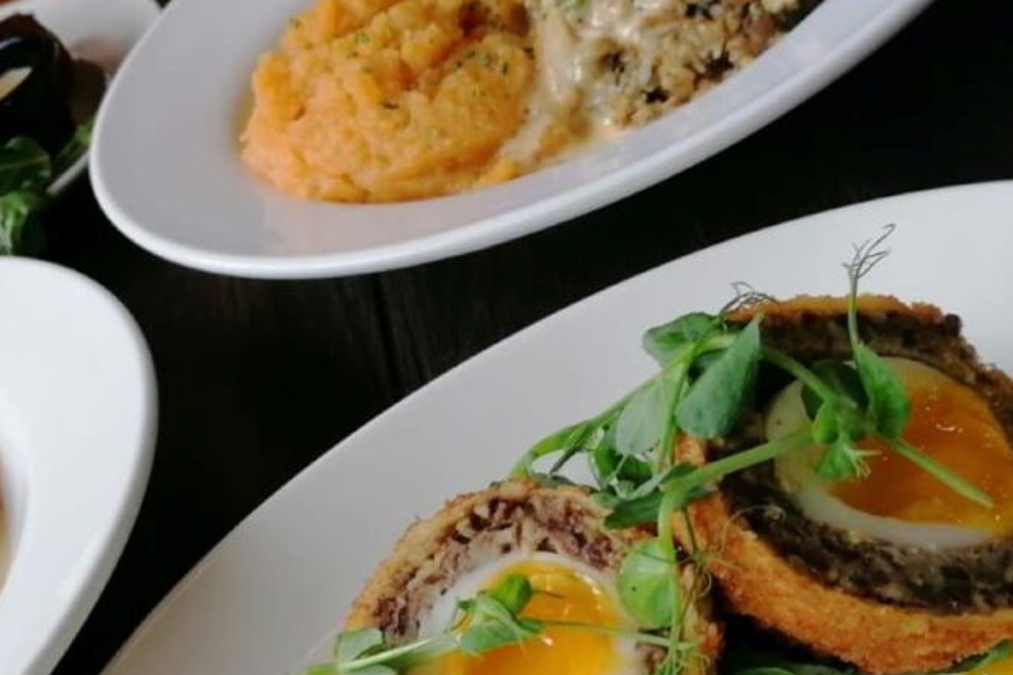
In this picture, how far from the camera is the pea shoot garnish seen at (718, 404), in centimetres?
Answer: ~33.0 centimetres.
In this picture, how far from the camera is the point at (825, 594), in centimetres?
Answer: ~33.1 centimetres.
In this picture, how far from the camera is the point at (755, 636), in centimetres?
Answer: ~35.2 centimetres.
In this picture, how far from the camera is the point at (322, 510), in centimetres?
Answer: ~40.2 centimetres.
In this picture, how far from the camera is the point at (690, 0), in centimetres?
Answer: ~47.8 centimetres.
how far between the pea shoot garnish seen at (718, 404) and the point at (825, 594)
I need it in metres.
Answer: ~0.036 metres.
